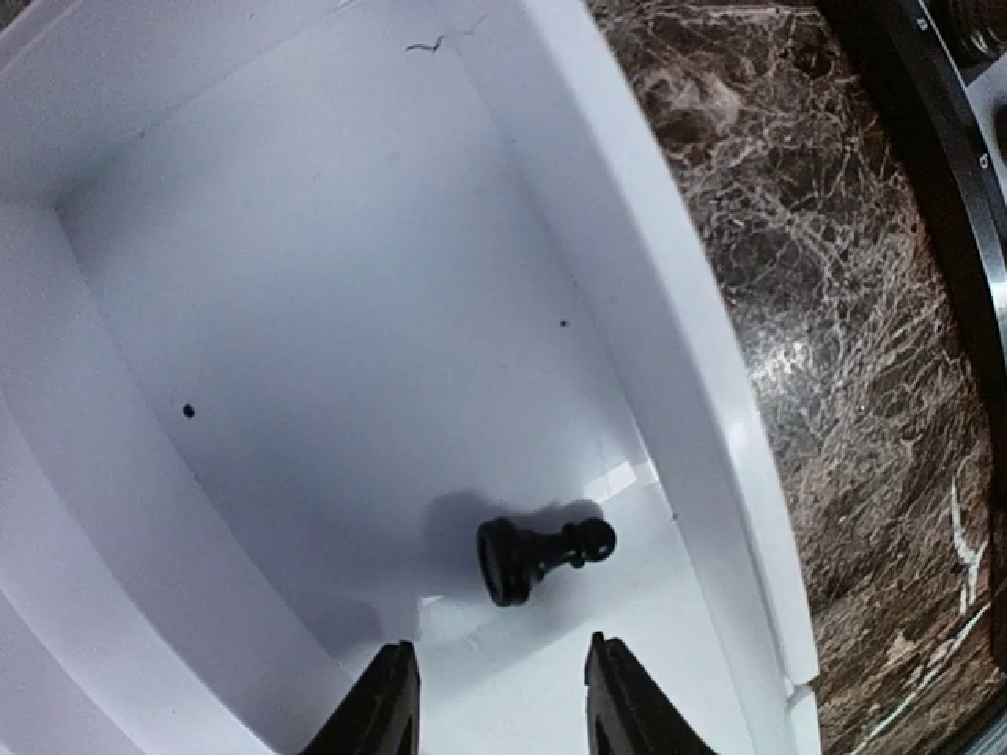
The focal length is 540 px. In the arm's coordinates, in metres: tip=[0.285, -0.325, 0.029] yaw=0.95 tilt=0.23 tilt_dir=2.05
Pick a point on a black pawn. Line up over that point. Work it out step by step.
Black pawn: pixel (520, 557)
Going straight down, the gripper lands at: (497, 631)
Offset right in the image ≈ 0.004 m
Offset up in the image ≈ 0.022 m
Image right, in the arm's axes = (cos(yaw), sin(yaw)) = (cos(0.95), sin(0.95)) = (0.582, 0.813)
Image up, in the arm's axes = (-sin(yaw), cos(yaw)) = (-0.813, 0.582)
Move = offset right × image right + offset up × image up = 0.004 × (0.582, 0.813) + 0.022 × (-0.813, 0.582) = (-0.016, 0.016) m
Target = tip + move = (0.285, -0.325) + (-0.016, 0.016) = (0.269, -0.309) m
Length of the move = √((-0.016)² + 0.016²) = 0.023 m
Lined up before the move (within 0.02 m)? 0.023 ≥ 0.02, so no
